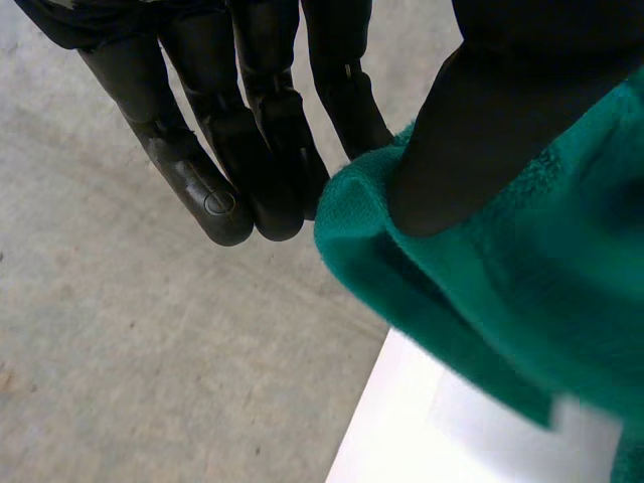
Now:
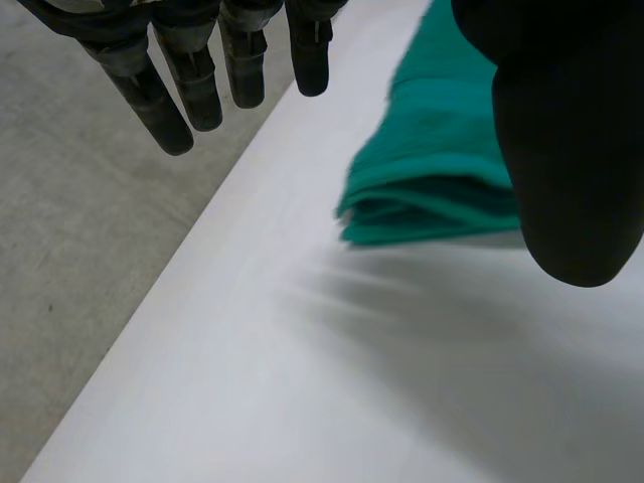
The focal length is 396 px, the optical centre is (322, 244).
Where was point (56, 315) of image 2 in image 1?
[263, 458]
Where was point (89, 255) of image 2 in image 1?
[287, 386]
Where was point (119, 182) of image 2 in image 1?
[307, 303]
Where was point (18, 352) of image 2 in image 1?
out of view
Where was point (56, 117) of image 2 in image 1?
[246, 249]
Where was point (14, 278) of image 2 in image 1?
[223, 421]
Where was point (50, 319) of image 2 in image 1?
[258, 464]
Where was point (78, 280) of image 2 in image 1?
[280, 416]
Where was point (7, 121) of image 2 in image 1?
[208, 262]
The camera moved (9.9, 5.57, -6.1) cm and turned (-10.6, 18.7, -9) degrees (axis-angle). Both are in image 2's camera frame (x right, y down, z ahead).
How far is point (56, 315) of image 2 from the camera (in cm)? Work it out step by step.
Same point in image 1: (263, 458)
Lens distortion: small
Corrected for the turn = (263, 458) rotated by (10.6, -18.7, 9) degrees = (100, 368)
Disparity in y = 368 − 315 = 53 px
Pixels from centre = 368 − 244 = 124 px
Depth = (focal length × move down − pixels from centre × move ahead) ÷ disparity = (396 × 5.57 − 124 × (-6.1)) ÷ 53 = (2205.72 − (-756.4)) ÷ 53 = 2962.12 ÷ 53 = 55.9 cm
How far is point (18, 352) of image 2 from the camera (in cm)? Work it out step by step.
Same point in image 1: out of view, so can't triangulate
Depth ≈ 52.7 cm
